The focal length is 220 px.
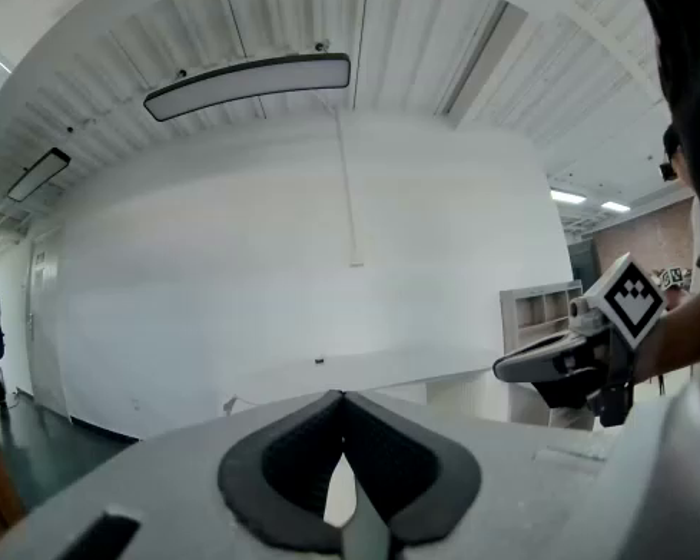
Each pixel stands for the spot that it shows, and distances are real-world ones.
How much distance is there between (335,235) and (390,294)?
508 millimetres

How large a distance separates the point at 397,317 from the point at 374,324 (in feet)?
0.498

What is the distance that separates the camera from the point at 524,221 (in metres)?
1.524

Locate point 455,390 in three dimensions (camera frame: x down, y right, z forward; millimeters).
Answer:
(499, 488, 867)

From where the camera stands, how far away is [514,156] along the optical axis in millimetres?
1634

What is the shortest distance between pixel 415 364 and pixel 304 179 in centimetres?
134.0

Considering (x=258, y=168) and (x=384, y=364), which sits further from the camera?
(x=258, y=168)

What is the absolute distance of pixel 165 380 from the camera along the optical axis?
1124 mm

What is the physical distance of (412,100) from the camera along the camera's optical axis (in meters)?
1.509

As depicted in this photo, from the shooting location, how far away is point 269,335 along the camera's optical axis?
1238mm

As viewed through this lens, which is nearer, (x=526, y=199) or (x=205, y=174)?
(x=205, y=174)

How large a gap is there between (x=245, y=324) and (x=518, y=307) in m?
1.852

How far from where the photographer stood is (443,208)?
1463mm

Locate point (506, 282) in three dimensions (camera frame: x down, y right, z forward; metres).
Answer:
(0.014, 1.161, 1.421)

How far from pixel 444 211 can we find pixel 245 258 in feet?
4.605

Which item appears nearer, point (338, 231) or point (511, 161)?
point (338, 231)

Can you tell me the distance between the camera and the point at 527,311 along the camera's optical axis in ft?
4.372

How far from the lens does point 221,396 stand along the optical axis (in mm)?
1150

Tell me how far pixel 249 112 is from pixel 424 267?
71.15 inches

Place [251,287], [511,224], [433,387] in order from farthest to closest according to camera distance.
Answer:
[511,224], [251,287], [433,387]

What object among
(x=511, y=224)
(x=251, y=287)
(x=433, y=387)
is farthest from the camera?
(x=511, y=224)

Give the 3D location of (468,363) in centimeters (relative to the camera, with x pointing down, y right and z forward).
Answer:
(35.3, 51.2, 82.9)

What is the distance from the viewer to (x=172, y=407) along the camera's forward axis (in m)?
1.100
